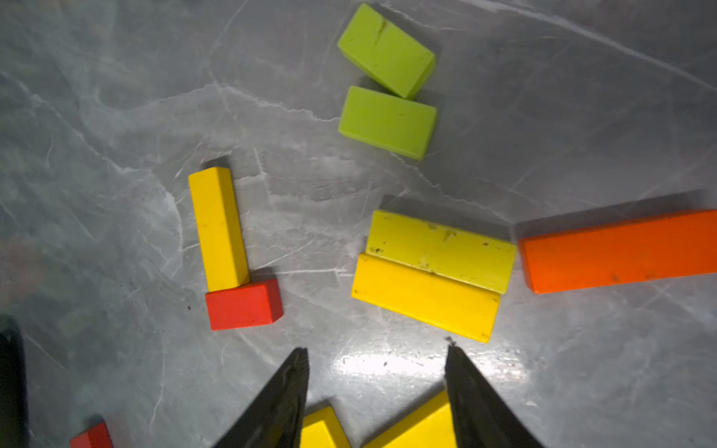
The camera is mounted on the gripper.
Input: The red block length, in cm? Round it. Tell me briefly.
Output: I make the red block about 6 centimetres.
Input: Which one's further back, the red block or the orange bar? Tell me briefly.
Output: That's the red block.
